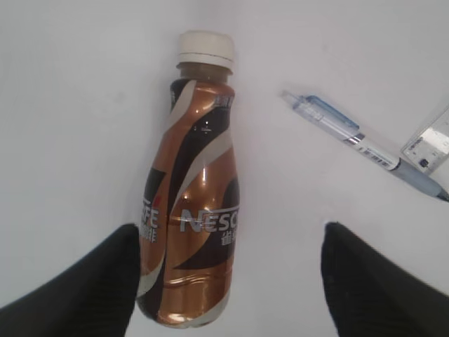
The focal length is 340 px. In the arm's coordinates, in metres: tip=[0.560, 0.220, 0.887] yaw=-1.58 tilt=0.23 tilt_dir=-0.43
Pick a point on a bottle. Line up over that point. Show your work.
Bottle: pixel (197, 203)
Going straight down, the gripper lands at: (217, 196)
Error right in the picture ≈ -0.011 m
Error up in the picture ≈ -0.003 m
Picture right, in the arm's axes = (cos(yaw), sin(yaw)) = (cos(-1.58), sin(-1.58)) = (-0.009, -1.000)
Picture up, in the arm's axes = (-sin(yaw), cos(yaw)) = (1.000, -0.009)
Move = error right × picture right + error up × picture up = -0.011 × (-0.009, -1.000) + (-0.003) × (1.000, -0.009) = (-0.003, 0.011) m
New position = tip + move = (0.560, 0.220) + (-0.003, 0.011) = (0.557, 0.231) m
Length of the move = √((-0.003)² + 0.011²) = 0.011 m
Lined up before the move (within 0.02 m)? 0.011 < 0.02, so yes
